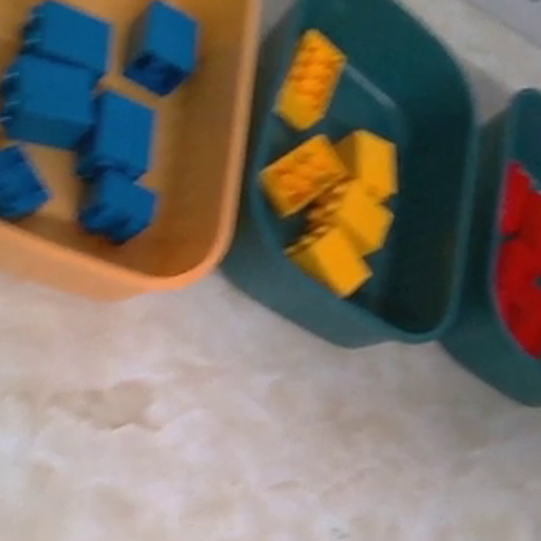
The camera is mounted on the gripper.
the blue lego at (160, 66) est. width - 41 mm
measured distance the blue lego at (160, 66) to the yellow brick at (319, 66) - 132 mm
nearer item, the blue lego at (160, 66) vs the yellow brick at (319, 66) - The blue lego
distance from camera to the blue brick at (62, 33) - 393 mm
